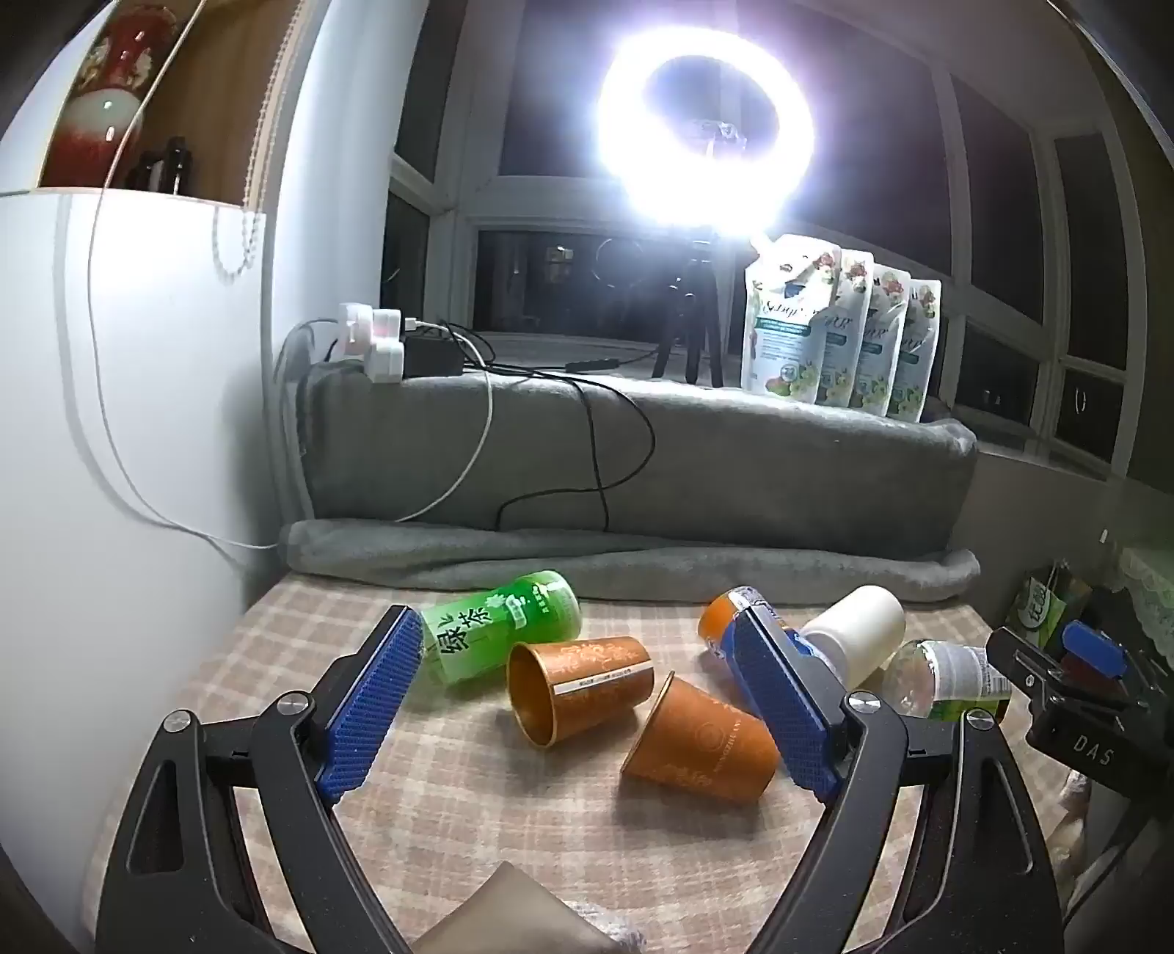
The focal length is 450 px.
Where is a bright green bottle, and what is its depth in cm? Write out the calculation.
Position in the image: (507, 624)
Endpoints: (487, 591), (508, 654)
Size in the image = √((508 − 487)² + (654 − 591)²) = 66 px
Actual size ≈ 4.9 cm
Distance = focal length × actual size / size in the image = 450 × 4.9 / 66 = 33.4 cm
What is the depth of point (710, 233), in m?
0.459
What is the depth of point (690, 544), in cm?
44.9
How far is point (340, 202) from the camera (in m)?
0.469
